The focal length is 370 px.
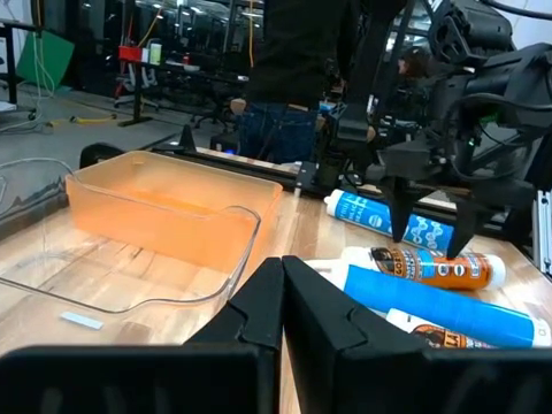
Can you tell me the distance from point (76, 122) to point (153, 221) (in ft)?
14.39

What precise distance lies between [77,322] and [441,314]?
357mm

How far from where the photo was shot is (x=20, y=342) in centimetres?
28.7

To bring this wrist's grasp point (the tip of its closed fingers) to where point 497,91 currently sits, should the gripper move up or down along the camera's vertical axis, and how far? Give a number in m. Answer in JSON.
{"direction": "up", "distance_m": 0.132}

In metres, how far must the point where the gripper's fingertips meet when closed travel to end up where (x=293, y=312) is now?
0.03

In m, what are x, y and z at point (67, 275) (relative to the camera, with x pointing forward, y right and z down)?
(0.377, -0.221, 0.072)

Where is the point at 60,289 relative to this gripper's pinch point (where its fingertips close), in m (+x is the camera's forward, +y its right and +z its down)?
(0.244, -0.217, 0.062)

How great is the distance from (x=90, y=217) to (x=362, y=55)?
1.631 ft

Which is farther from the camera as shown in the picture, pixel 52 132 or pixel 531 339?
pixel 52 132

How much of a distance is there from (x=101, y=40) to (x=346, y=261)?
533.4cm

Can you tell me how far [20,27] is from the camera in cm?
360.6

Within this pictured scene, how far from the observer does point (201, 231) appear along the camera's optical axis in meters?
0.44

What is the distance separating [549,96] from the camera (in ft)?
1.19

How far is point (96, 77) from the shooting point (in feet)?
16.00

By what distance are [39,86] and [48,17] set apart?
955mm

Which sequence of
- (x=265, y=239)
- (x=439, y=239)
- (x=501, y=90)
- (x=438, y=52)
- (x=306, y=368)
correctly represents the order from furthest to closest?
(x=439, y=239) → (x=265, y=239) → (x=438, y=52) → (x=501, y=90) → (x=306, y=368)

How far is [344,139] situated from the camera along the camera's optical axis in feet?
2.30

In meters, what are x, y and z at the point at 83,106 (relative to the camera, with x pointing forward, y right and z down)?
(4.667, -2.507, -1.310)

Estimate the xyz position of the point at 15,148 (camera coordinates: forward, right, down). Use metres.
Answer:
(3.071, -2.269, -0.507)

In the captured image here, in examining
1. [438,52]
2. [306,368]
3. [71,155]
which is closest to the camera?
[306,368]

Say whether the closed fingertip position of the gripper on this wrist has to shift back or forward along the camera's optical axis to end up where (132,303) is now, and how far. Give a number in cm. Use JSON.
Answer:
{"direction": "forward", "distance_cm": 25.1}

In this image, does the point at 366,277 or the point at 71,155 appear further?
the point at 71,155

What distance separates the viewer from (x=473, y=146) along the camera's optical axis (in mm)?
408

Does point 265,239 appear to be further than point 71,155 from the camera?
No

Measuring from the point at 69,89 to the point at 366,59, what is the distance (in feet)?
18.10

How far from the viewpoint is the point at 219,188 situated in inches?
23.36

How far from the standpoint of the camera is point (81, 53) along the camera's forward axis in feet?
15.62
